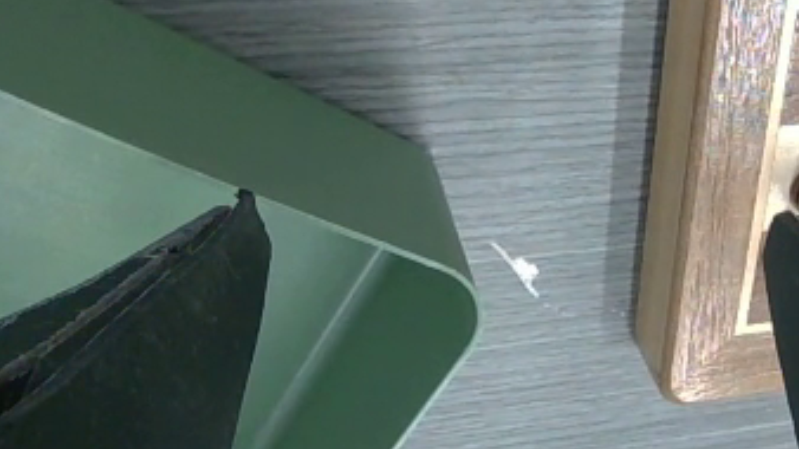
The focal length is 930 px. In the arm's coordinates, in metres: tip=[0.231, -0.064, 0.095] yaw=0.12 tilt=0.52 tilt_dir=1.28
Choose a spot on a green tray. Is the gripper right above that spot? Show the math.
Green tray: at (114, 74)
Spot straight below the gripper: (446, 56)
Offset right in the image ≈ -0.066 m
Offset up in the image ≈ 0.015 m
Image right, in the arm's axes = (cos(yaw), sin(yaw)) = (cos(0.12), sin(0.12)) = (0.993, 0.120)
Image up, in the arm's axes = (-sin(yaw), cos(yaw)) = (-0.120, 0.993)
Move = offset right × image right + offset up × image up = -0.066 × (0.993, 0.120) + 0.015 × (-0.120, 0.993) = (-0.067, 0.007) m
Target = tip + move = (0.231, -0.064) + (-0.067, 0.007) = (0.164, -0.057) m
Length of the move = √((-0.067)² + 0.007²) = 0.067 m
Lined up (within 0.02 m)? 0.067 ≥ 0.02, so no
